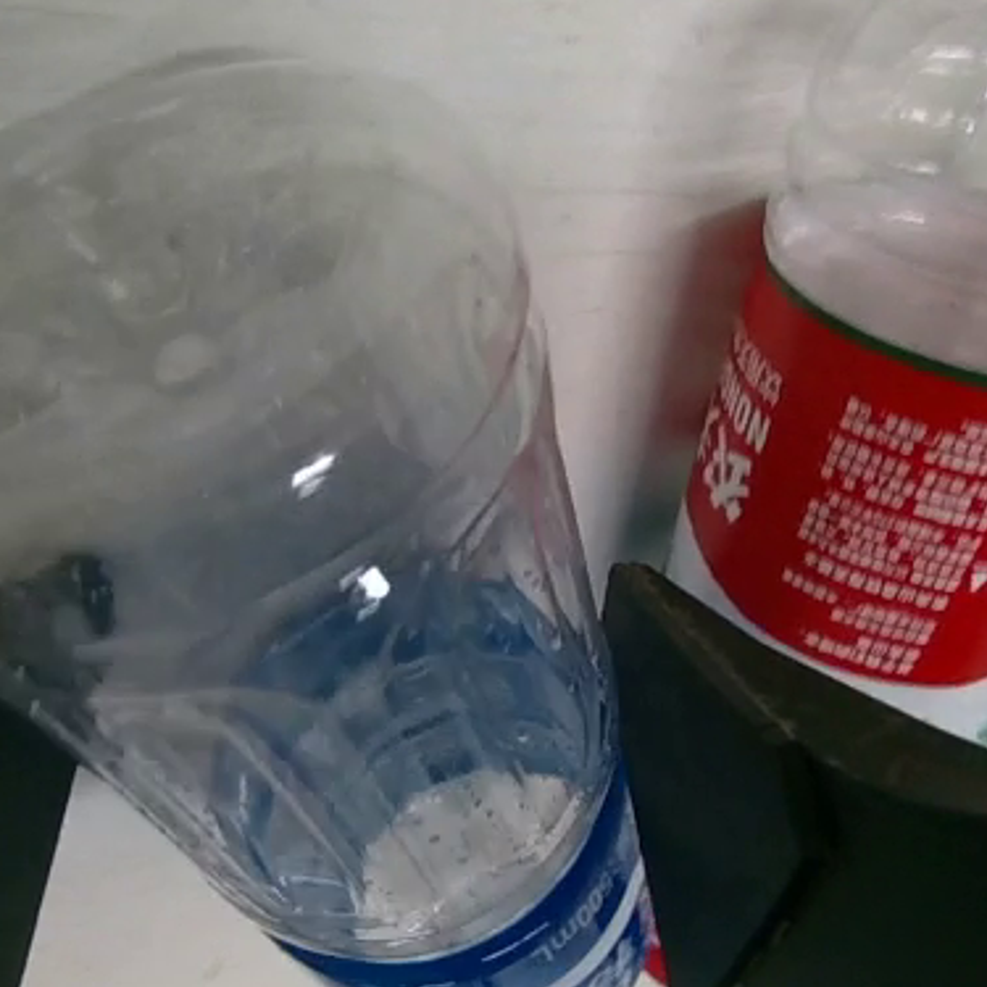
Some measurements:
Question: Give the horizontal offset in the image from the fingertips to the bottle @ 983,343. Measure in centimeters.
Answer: 7.9 centimetres to the right

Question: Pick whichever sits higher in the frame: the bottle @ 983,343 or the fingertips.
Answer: the bottle @ 983,343

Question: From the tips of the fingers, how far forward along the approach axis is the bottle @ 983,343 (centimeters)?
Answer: 1.1 centimetres

